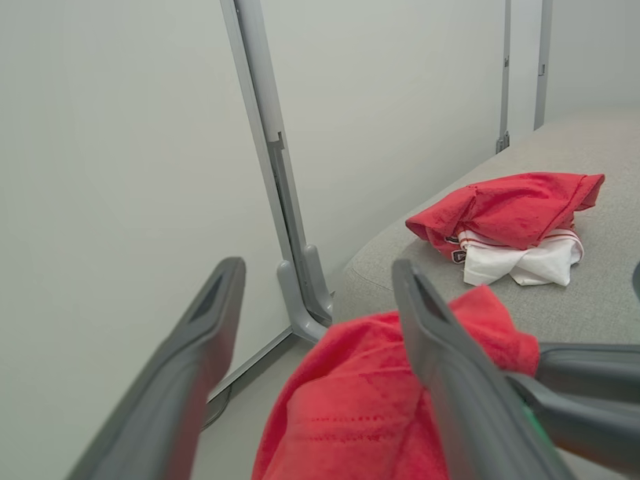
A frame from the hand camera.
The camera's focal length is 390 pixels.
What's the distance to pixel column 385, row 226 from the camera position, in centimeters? 107.1 centimeters
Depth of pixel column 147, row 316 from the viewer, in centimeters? 63.7 centimeters
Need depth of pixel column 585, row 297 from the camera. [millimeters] 395 millimeters
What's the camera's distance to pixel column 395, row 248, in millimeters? 576 millimeters
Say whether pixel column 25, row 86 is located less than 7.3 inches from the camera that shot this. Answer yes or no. No
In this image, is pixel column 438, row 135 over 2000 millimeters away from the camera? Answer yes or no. No
